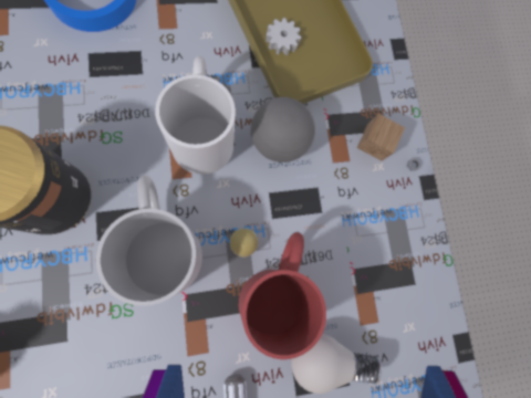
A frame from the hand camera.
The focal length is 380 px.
(1) Relative to the gripper, how far over to the left or right is the bulb? Use millimetres.
Solution: The lateral offset of the bulb from the gripper fingertips is 39 mm right.
(2) From the camera's perspective on the wrist, up or down to point at the cube?
Solution: To face the cube head-on, the arm should shift in its camera frame up.
(3) What's the approach distance from the fingertips to the ball seen at (282, 129)? Use millimetres.
Solution: The along-axis distance from the fingertips to the ball seen at (282, 129) works out to 253 mm.
